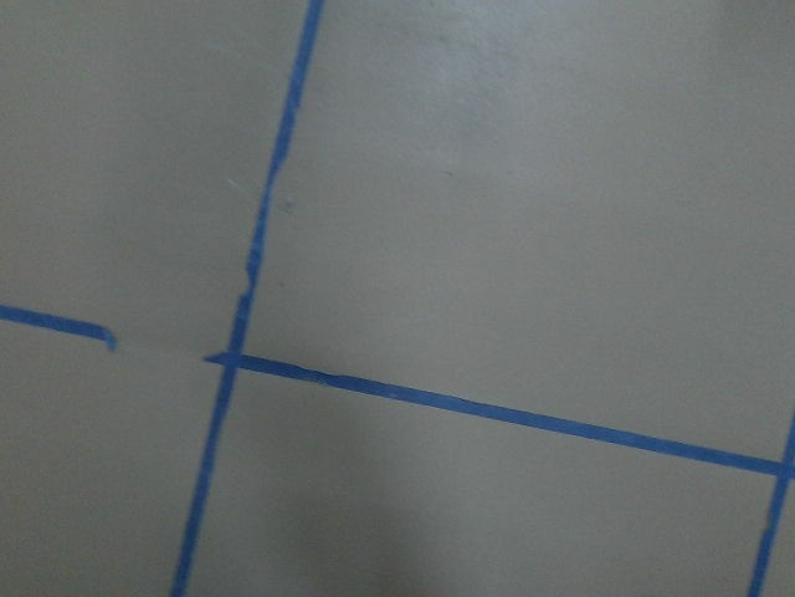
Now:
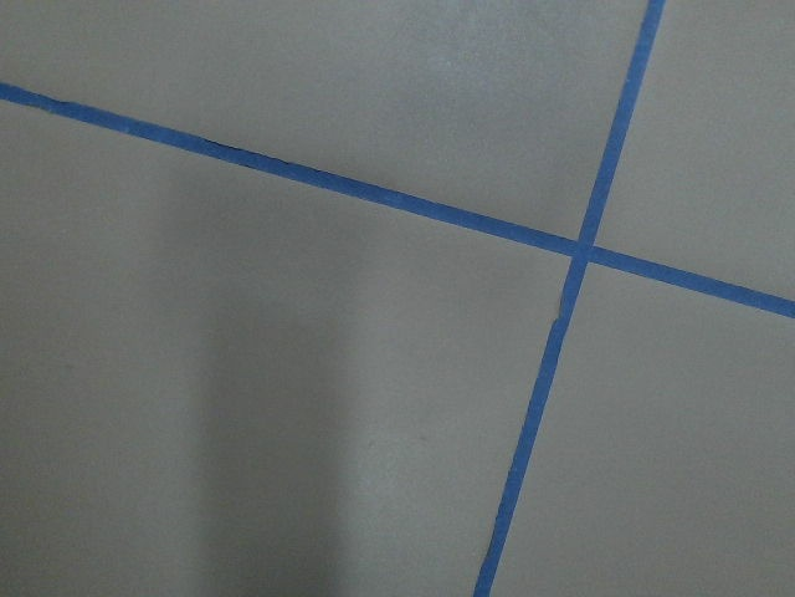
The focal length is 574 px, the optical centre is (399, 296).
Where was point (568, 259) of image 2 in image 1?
[773, 478]
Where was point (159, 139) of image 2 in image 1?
[423, 402]
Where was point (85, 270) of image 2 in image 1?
[360, 521]
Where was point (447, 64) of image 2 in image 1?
[667, 321]
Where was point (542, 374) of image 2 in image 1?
[756, 576]
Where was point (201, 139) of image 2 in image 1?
[460, 400]
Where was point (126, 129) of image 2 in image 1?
[393, 396]
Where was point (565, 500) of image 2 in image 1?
out of view
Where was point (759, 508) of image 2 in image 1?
out of view
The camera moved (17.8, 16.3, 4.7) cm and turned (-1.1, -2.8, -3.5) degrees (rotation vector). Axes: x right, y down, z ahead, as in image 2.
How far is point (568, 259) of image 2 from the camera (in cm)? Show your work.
Match in image 1: (773, 478)
Lens distortion: small
Without the rotation = (773, 478) rotated by (1.1, 2.8, 3.5) degrees = (800, 496)
Shift in y = 496 - 259 = 237 px
Pixels from centre = 496 - 296 = 200 px
Depth = (focal length * move down - pixels from centre * move ahead) / shift = (574 * 16.3 - 200 * 4.7) / 237 = (9356.2 - 940) / 237 = 8416.2 / 237 = 35.5 cm
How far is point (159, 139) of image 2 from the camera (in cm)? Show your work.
Match in image 1: (423, 402)
Lens distortion: small
Without the rotation = (423, 402) rotated by (1.1, 2.8, 3.5) degrees = (445, 393)
Shift in x = 445 - 159 = 286 px
Pixels from centre = 445 - 399 = 46 px
Depth = (focal length * move right - pixels from centre * move ahead) / shift = (574 * 17.8 - 46 * 4.7) / 286 = (10217.2 - 216.2) / 286 = 10001 / 286 = 35.0 cm
